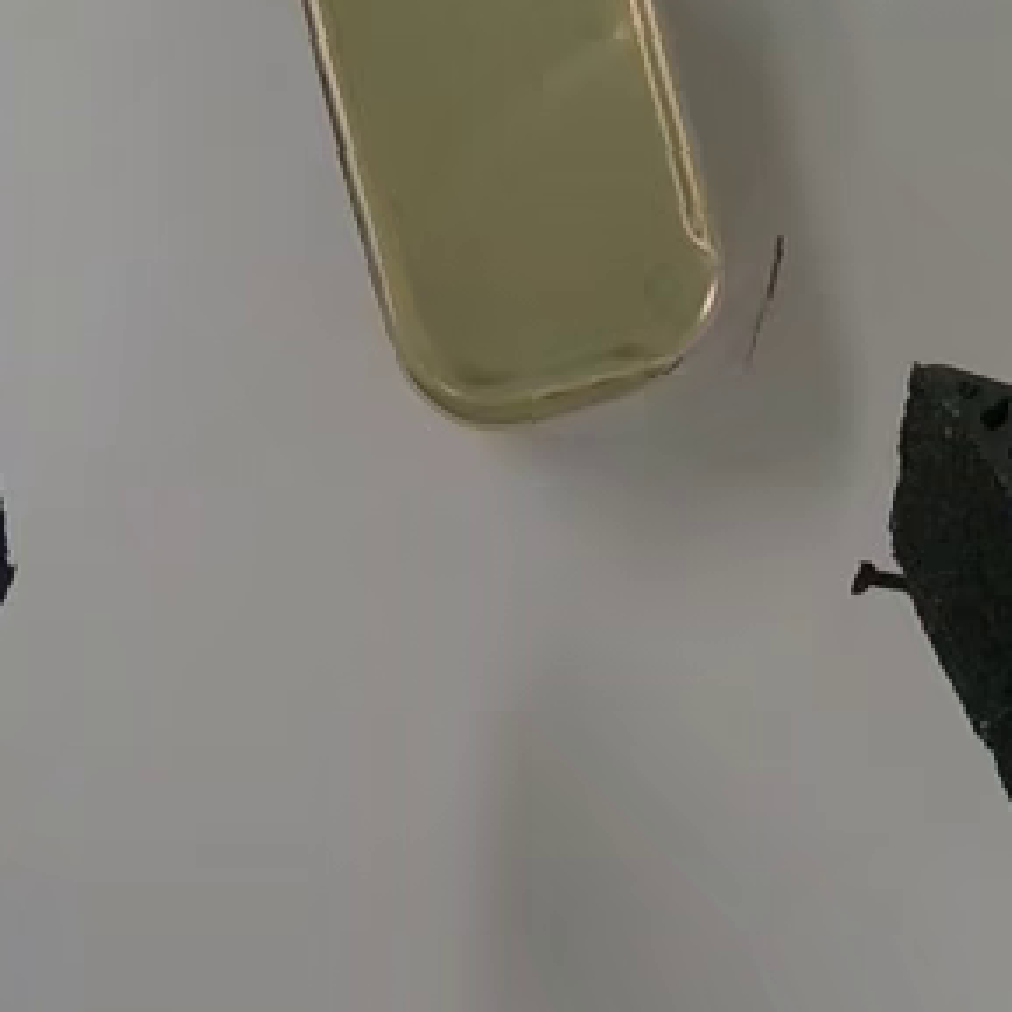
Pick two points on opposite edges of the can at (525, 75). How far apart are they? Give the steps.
True size ≈ 5.0 cm
Endpoints: (335, 124), (664, 41)
Size in the image = √((664 - 335)² + (124 - 41)²) = 339 px
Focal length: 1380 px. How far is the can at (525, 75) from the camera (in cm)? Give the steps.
Distance = focal length · true size / size in the image = 1380 · 5.0 / 339 = 20.4 cm
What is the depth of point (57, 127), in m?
0.25
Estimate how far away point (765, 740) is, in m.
0.25
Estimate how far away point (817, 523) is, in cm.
25.3
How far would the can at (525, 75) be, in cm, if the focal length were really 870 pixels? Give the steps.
Distance = focal length · true size / size in the image = 870 · 5.0 / 339 = 12.8 cm
